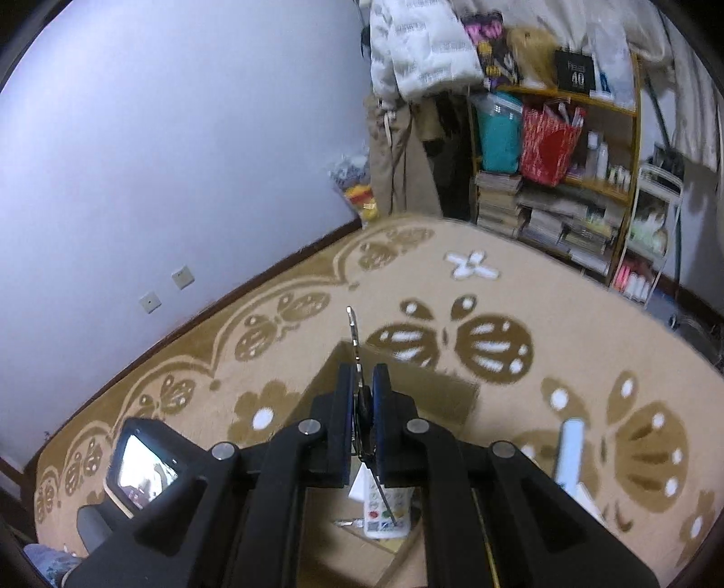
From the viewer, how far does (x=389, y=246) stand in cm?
59.3

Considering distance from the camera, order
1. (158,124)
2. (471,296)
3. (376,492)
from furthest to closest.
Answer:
(158,124) → (471,296) → (376,492)

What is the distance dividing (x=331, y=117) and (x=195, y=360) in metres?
1.193

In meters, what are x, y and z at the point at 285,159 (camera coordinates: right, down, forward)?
(-0.337, -0.631, 1.107)

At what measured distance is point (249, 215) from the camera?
114.1cm

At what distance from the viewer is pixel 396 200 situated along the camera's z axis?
4.015 ft

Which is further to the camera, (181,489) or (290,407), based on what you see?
(290,407)

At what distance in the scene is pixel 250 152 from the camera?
100.7 cm

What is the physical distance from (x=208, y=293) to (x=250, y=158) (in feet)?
2.123

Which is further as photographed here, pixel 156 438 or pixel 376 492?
pixel 376 492

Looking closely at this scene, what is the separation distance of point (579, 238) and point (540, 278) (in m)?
0.734

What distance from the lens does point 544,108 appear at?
0.594 metres

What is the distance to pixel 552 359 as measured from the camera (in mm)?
305

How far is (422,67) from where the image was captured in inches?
23.20

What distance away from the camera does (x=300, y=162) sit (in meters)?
1.148

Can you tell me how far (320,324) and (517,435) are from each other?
1.089ft

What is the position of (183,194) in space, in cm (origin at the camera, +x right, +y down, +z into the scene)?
(-73.5, -44.0, 93.0)
